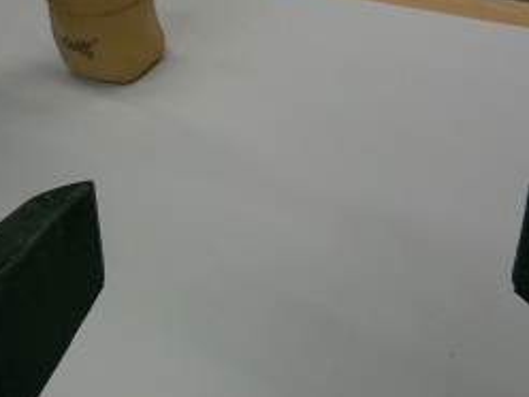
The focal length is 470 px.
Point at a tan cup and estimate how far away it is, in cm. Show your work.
Pixel: (107, 33)
Edges: (55, 31), (152, 6)
Apparent size = sqrt((152 - 55)^2 + (31 - 6)^2) = 100 px
Real size ≈ 7.4 cm
Distance from the camera = focal length * real size / apparent size = 470 * 7.4 / 100 = 34.8 cm
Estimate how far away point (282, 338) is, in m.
0.203
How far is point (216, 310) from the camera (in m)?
0.215
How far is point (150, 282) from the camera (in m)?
0.228
